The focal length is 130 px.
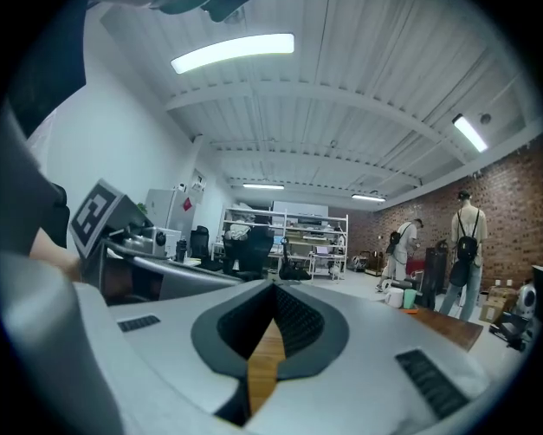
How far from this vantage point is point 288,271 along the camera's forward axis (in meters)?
2.49

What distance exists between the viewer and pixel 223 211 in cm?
376.2

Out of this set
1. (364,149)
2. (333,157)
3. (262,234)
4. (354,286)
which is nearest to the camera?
(262,234)

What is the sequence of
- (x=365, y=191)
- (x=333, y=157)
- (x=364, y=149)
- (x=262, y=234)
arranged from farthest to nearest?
1. (x=365, y=191)
2. (x=333, y=157)
3. (x=364, y=149)
4. (x=262, y=234)

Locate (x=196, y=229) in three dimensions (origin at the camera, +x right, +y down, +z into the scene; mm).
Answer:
(-1468, 232, 2357)

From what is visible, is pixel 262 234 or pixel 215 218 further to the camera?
pixel 215 218

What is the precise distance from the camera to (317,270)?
4066mm

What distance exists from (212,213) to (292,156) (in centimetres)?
240.0

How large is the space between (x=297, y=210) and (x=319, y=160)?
2.11 m

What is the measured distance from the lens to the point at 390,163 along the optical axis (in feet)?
6.93

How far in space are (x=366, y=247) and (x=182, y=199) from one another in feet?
19.15

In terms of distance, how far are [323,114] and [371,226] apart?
459.2cm

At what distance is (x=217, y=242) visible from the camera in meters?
3.39

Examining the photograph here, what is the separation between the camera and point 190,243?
2.05 metres

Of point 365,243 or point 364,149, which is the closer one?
point 364,149

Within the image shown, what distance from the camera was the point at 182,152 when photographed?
1.94m

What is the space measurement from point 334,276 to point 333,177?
3.15 metres

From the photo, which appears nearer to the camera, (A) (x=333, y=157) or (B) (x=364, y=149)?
(B) (x=364, y=149)

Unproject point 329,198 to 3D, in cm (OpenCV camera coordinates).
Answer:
(195.1, -65.3, 415.9)

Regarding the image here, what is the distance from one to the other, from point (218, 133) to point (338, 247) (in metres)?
4.36

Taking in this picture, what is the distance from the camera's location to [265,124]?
1.85 metres

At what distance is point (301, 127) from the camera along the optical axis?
5.973 ft

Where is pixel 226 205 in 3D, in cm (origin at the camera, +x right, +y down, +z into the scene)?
(-141.6, -36.6, 399.3)
